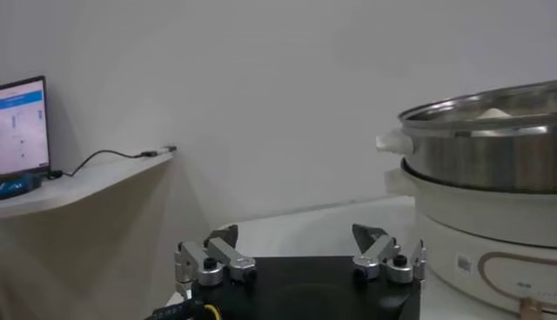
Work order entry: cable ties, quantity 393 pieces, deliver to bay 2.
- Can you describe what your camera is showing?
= A black gripper with two metal jaws is at the bottom, with a round metal and white cooking pot on the right, and a lit screen on a white shelf at the left, all against a plain wall.
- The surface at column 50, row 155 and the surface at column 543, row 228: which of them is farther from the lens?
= surface at column 50, row 155
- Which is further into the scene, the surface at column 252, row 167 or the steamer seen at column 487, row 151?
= surface at column 252, row 167
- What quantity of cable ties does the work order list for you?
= 393 pieces
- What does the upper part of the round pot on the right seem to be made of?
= Shiny metal, probably stainless steel
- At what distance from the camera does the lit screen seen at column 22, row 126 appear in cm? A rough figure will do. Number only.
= 70
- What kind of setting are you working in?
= It's an indoor spot beside a plain, light-coloured wall, with a white surface in front of it.
